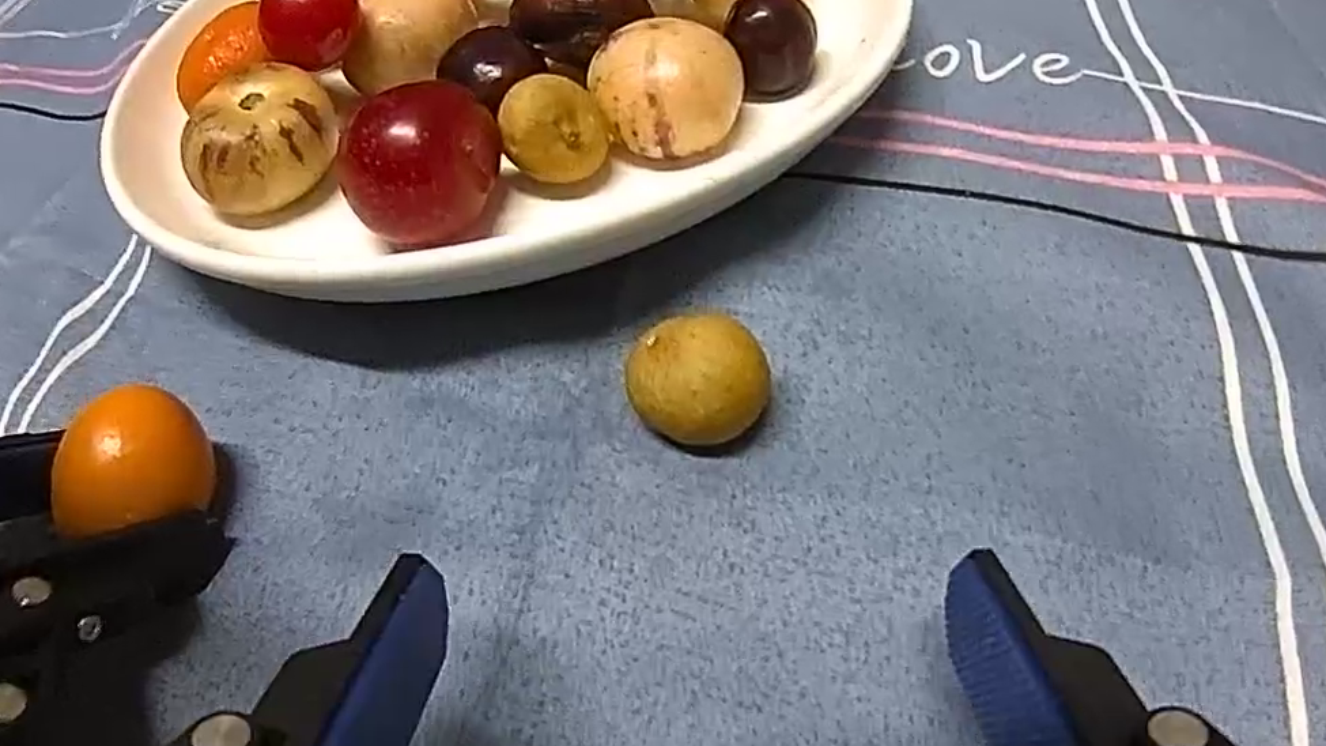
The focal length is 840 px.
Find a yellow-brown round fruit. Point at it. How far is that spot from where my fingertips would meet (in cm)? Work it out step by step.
Where the fingertips would meet: at (709, 581), depth ≈ 12.9 cm
Yellow-brown round fruit: at (698, 377), depth ≈ 15.2 cm
Ahead = object depth − fingertip depth = 15.2 − 12.9 = 2.3 cm
Right of the fingertips ≈ -0.2 cm
Down from the fingertips ≈ -3.2 cm
Distance = √(ahead² + right² + down²) = √(2.3² + (-0.2)² + (-3.2)²) = 3.9 cm
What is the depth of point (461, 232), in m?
0.197
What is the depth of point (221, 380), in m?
0.179
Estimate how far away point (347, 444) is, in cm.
16.8
